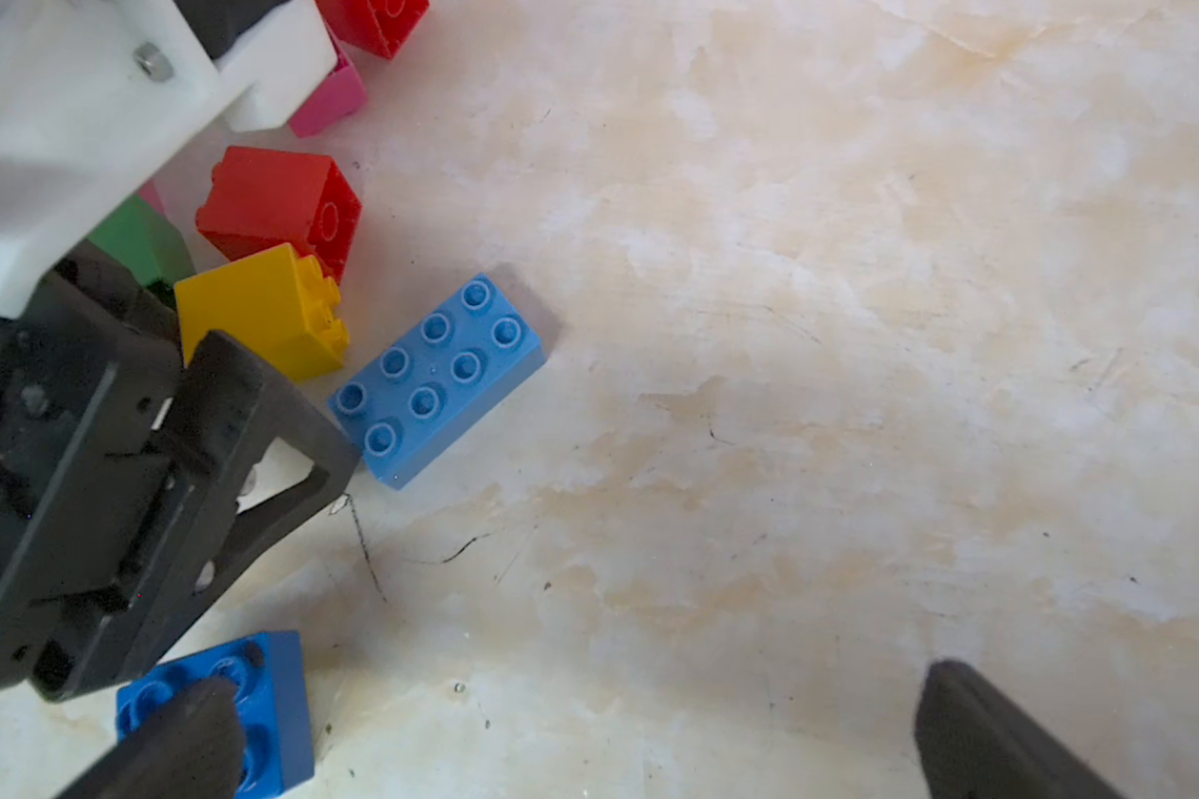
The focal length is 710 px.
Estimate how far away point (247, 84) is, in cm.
16.0
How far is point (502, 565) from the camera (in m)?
0.222
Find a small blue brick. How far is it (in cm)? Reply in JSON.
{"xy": [411, 402], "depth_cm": 21.8}
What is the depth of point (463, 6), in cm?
30.6
